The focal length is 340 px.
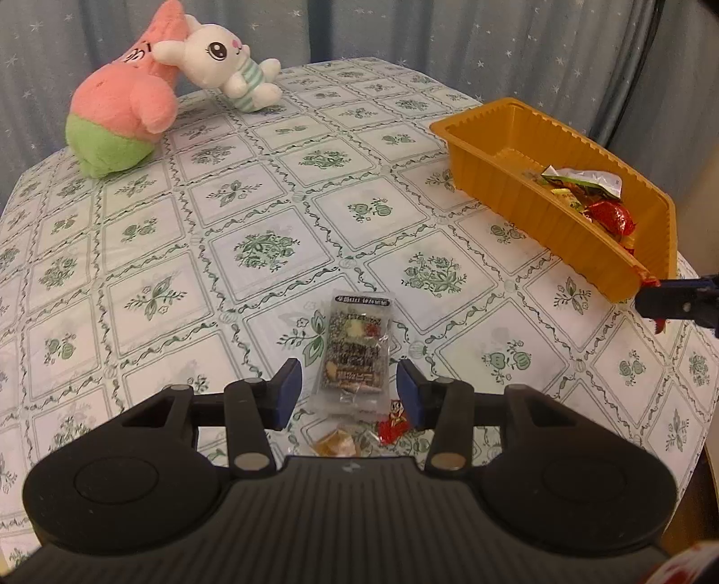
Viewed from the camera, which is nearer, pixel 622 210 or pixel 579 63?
pixel 622 210

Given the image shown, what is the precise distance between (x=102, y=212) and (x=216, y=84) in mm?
214

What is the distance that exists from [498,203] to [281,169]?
0.723ft

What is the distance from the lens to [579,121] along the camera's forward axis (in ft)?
3.046

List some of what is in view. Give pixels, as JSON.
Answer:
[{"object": "clear snack packet", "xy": [357, 353]}]

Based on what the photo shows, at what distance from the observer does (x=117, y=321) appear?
21.6cm

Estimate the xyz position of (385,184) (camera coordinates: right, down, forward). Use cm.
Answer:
(3.5, -9.9, 32.2)

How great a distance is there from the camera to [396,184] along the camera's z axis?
0.323m

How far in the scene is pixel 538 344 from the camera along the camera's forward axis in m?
0.222

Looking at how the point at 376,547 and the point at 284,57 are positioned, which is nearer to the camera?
the point at 376,547

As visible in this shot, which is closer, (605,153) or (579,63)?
(605,153)

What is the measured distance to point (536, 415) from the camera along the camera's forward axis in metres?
0.076

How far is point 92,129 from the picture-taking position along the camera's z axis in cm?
26.2

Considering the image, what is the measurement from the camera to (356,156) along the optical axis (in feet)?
1.144

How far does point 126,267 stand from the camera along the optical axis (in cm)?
24.7

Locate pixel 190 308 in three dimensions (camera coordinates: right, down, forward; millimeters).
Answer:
(-118, 18, 228)

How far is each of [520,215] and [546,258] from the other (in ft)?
0.155

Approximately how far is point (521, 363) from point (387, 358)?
0.103 m
